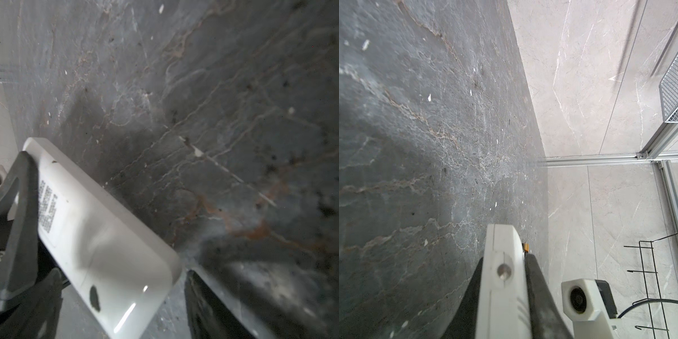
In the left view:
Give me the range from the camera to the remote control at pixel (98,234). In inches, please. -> ~3.5 inches
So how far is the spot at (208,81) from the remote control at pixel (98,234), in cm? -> ~8.4 centimetres
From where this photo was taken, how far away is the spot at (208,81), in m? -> ~0.089 metres
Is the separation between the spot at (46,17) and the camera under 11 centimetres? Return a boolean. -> false
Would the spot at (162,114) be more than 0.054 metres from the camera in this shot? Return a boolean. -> true
